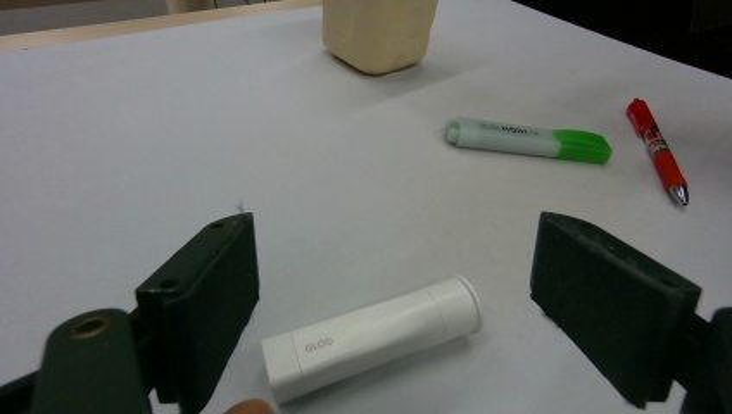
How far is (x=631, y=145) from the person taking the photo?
0.995ft

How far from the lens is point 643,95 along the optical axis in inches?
14.68

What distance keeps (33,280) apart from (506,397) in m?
0.21

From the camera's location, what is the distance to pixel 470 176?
252 mm

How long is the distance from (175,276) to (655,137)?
0.35 metres

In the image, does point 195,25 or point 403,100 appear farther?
point 195,25

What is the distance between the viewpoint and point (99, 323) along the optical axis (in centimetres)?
6.2

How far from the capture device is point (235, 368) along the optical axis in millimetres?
147

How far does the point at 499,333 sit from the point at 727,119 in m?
0.36

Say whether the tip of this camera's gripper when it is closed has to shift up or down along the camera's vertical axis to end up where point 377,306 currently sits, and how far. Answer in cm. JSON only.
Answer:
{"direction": "down", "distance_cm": 3.4}

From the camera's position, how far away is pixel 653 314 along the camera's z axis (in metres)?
0.06

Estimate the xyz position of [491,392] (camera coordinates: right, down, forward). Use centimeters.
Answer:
(5.1, 7.5, 15.0)

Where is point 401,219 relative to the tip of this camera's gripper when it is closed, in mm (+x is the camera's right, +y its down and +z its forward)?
(11, 1, 104)

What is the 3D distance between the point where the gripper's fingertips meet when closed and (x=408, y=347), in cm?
5.8

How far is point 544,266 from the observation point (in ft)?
0.30

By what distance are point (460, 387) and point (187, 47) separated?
36.6 centimetres

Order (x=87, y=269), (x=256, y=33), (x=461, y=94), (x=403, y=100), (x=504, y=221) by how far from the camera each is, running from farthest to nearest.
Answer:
(x=256, y=33) > (x=461, y=94) > (x=403, y=100) > (x=504, y=221) > (x=87, y=269)

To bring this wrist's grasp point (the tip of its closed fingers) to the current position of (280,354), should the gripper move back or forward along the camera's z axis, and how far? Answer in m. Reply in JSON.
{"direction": "forward", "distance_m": 0.021}

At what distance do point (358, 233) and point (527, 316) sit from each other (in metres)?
0.09

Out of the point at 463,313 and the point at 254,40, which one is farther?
the point at 254,40

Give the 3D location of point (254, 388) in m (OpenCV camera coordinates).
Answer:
(-0.042, 0.070, 0.143)

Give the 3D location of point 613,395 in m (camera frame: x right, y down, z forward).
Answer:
(0.104, 0.079, 0.154)

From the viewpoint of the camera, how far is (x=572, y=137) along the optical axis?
0.27 m

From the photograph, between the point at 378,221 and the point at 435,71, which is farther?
the point at 435,71

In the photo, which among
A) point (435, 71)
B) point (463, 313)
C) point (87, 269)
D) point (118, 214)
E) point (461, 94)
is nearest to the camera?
point (463, 313)

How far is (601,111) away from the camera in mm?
341
